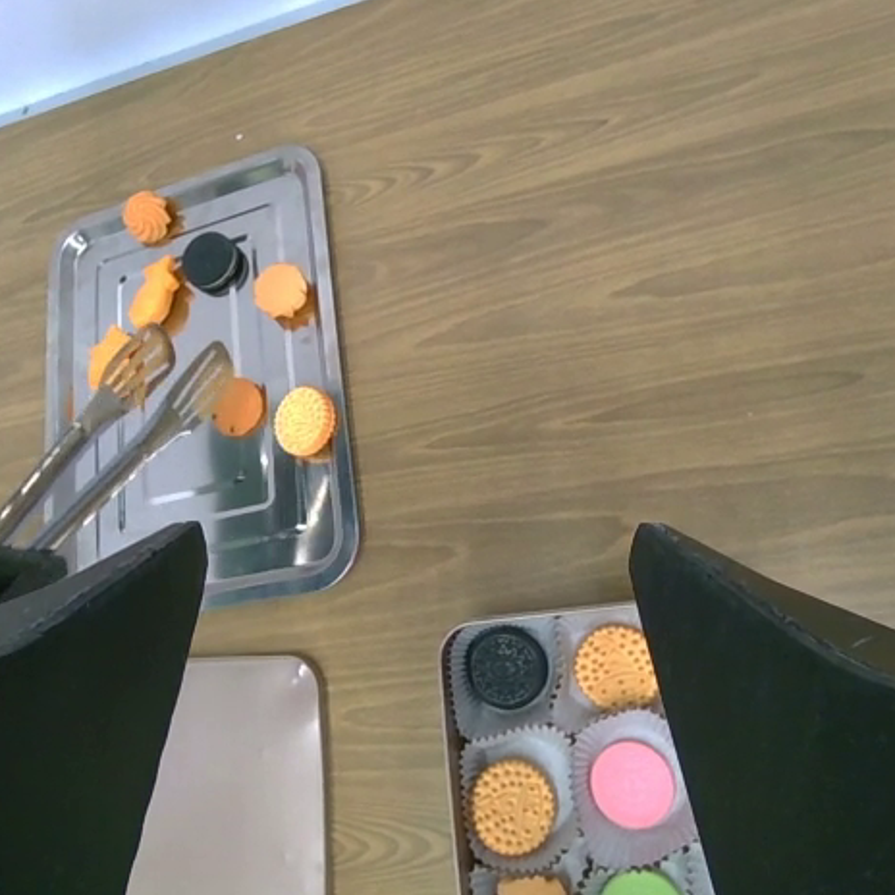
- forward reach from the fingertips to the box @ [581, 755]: 49 millimeters.
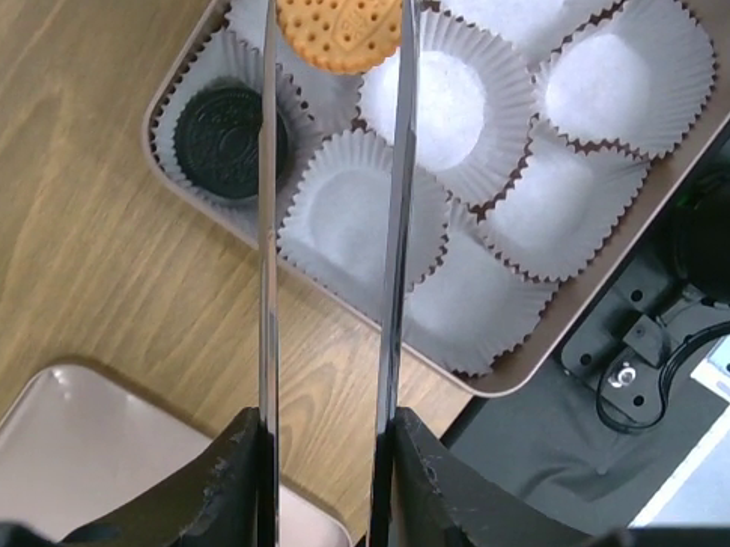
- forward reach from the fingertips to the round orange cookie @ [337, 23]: 123 millimeters.
